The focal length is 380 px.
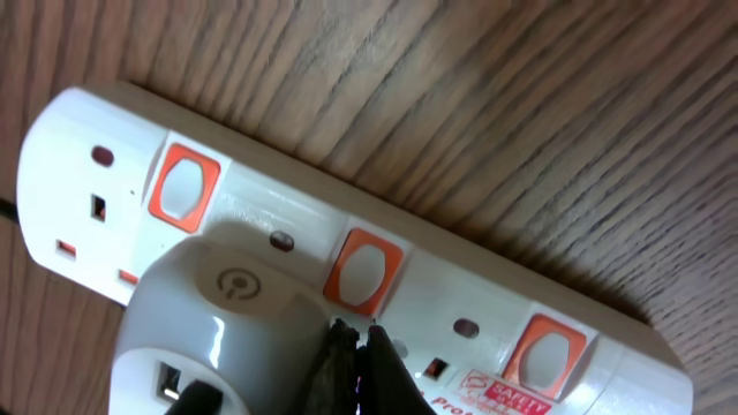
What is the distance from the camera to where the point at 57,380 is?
7.94 inches

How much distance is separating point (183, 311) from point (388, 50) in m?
0.081

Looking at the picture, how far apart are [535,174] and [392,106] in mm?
45

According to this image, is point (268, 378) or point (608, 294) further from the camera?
point (608, 294)

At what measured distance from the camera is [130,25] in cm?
11.3

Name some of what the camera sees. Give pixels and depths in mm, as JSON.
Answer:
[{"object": "socket", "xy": [462, 287], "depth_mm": 100}]

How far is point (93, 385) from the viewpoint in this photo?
19.6cm

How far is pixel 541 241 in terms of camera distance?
113mm

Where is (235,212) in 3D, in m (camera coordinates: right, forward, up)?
(-0.035, 0.102, -0.002)

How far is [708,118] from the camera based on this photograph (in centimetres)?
9.2

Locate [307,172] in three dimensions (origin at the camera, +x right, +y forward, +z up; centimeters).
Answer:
(-1.7, 11.1, 1.0)

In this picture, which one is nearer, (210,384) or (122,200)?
(210,384)

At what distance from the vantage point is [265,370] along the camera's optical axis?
3.04 inches

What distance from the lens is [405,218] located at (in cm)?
11.2

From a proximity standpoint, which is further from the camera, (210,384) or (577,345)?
(577,345)

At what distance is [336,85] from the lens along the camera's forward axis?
0.353 feet

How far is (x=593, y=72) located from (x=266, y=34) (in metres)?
0.087

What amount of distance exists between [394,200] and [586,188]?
0.054 metres
